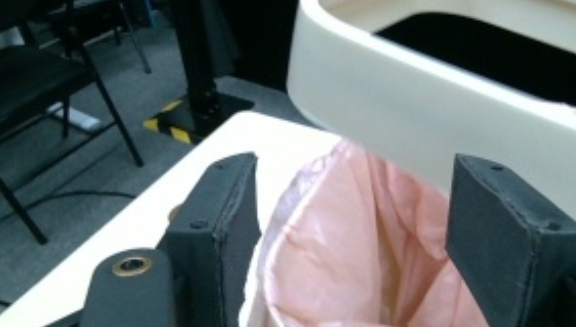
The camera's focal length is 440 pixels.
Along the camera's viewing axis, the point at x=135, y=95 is 6.9 ft out.
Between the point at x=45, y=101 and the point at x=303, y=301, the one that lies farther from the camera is the point at x=45, y=101.
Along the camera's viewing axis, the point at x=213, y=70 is 5.8 ft out.
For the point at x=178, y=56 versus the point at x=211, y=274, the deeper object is the point at x=178, y=56.
